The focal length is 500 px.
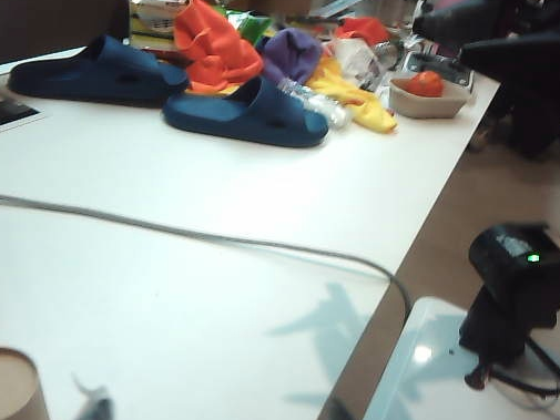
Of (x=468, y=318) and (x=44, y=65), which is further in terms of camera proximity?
(x=44, y=65)

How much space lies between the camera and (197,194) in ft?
2.164

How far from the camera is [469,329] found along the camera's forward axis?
1.770 feet

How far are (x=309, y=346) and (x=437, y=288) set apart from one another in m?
0.231

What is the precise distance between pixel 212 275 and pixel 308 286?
0.107m

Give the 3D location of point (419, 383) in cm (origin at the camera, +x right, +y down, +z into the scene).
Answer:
(13.4, 16.8, 48.9)

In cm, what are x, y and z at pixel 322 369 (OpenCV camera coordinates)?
(3.9, 14.8, 46.5)

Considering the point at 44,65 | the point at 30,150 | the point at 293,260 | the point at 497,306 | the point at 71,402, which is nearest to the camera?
the point at 71,402

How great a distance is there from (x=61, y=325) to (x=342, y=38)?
98.9 centimetres

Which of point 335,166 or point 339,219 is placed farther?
point 335,166

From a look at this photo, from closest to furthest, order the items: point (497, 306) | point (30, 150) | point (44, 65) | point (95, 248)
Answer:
point (497, 306)
point (95, 248)
point (30, 150)
point (44, 65)

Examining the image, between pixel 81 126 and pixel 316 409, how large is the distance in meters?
0.536

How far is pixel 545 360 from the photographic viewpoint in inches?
21.16

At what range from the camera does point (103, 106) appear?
806 mm

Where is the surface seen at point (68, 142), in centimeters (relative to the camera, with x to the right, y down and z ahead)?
(-29.5, -9.4, 69.7)

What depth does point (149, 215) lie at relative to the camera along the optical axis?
0.599 m

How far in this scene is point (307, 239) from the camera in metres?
0.627

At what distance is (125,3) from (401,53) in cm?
69.2

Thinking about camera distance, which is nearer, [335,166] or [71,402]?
[71,402]

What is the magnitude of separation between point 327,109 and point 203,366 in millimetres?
599

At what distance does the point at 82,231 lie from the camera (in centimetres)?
55.1

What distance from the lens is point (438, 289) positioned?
25.11 inches

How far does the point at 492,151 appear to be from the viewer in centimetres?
280.5
